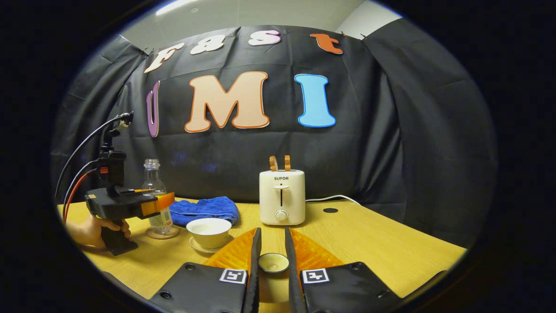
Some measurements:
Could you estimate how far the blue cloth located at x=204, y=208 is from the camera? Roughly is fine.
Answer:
roughly 40 cm
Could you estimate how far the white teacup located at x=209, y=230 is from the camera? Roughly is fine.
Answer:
roughly 24 cm
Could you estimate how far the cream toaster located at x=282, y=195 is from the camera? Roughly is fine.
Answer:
roughly 37 cm
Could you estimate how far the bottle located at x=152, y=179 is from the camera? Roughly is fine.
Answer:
roughly 25 cm
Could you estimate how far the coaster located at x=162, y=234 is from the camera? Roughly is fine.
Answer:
roughly 23 cm
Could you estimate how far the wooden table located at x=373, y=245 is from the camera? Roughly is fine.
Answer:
roughly 21 cm
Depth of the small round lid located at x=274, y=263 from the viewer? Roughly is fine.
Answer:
roughly 9 cm
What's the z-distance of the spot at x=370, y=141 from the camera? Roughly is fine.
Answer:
roughly 59 cm
